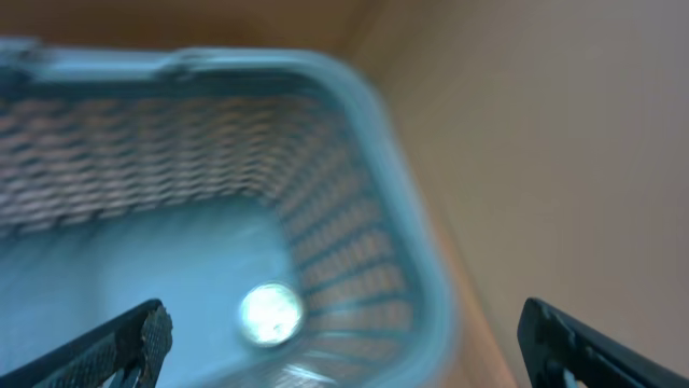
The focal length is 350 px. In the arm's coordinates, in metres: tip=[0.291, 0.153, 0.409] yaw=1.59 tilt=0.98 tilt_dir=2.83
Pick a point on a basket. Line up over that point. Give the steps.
Basket: at (205, 178)
Going straight down, the gripper lands at: (201, 350)
Gap right in the picture ~ -0.034 m
Gap up in the picture ~ 0.193 m
Picture right, in the arm's axes = (cos(yaw), sin(yaw)) = (cos(1.59), sin(1.59)) = (-0.019, 1.000)
Picture up, in the arm's axes = (-sin(yaw), cos(yaw)) = (-1.000, -0.019)
Move = gap right * picture right + gap up * picture up = -0.034 * (-0.019, 1.000) + 0.193 * (-1.000, -0.019) = (-0.192, -0.038) m
Target = tip + move = (0.291, 0.153) + (-0.192, -0.038) = (0.099, 0.115) m
Length of the move = sqrt((-0.192)**2 + (-0.038)**2) = 0.196 m
Lined up already (within 0.02 m)? 0.196 >= 0.02, so no
